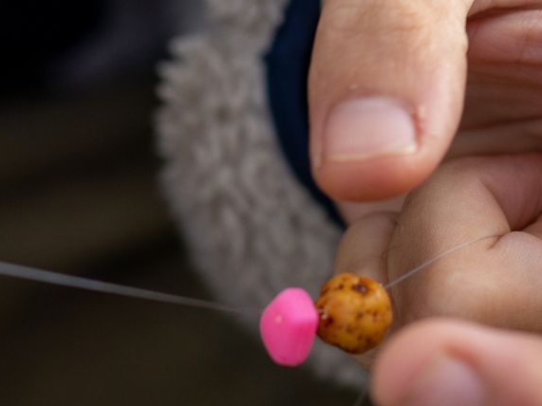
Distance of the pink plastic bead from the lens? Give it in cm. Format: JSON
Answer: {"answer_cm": 16.9}
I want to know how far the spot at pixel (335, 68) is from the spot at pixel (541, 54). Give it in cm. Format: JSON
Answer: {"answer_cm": 4.9}
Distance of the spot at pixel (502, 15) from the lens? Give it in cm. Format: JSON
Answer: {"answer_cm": 20.3}
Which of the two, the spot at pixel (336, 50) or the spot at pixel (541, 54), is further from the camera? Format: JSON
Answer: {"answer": "spot at pixel (541, 54)"}
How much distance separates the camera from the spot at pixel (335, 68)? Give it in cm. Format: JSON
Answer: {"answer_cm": 16.5}
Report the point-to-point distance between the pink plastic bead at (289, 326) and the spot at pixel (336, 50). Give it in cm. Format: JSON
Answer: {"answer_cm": 3.6}
